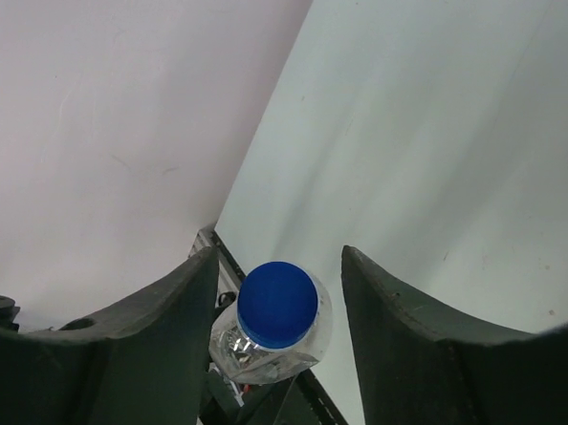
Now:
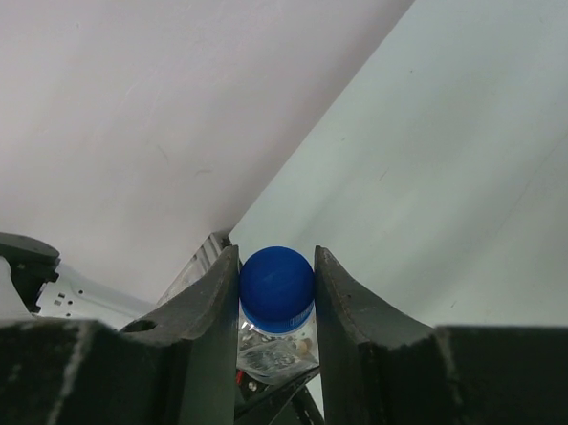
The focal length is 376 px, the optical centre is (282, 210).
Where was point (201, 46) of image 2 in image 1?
[125, 36]
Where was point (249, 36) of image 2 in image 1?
[174, 12]
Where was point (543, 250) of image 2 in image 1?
[536, 173]
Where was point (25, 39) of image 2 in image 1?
out of view
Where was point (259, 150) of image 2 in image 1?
[224, 132]
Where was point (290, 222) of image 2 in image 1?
[268, 201]
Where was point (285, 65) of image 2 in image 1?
[224, 34]
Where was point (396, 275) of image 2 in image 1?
[381, 236]
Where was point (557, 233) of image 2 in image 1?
[549, 149]
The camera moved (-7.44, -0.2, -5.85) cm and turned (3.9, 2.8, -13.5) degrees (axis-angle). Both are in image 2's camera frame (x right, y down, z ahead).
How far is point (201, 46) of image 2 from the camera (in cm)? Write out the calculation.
Same point in image 1: (125, 36)
Lens distortion: small
Without the rotation = (125, 36) rotated by (-3.9, -2.8, 13.5) degrees = (150, 30)
Shift in x = 150 − 201 = -51 px
Pixels from centre = 150 − 282 = -132 px
Depth = (focal length × move right − pixels from centre × move ahead) / shift = (376 × (-7.44) − (-132) × (-5.85)) / (-51) = (-2797.44 − 772.2) / (-51) = -3569.64 / (-51) = 70.0 cm
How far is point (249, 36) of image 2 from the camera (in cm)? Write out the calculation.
Same point in image 1: (174, 12)
Lens distortion: small
Without the rotation = (174, 12) rotated by (-3.9, -2.8, 13.5) degrees = (204, 20)
Shift in x = 204 − 249 = -45 px
Pixels from centre = 204 − 282 = -78 px
Depth = (focal length × move right − pixels from centre × move ahead) / shift = (376 × (-7.44) − (-78) × (-5.85)) / (-45) = (-2797.44 − 456.3) / (-45) = -3253.74 / (-45) = 72.3 cm
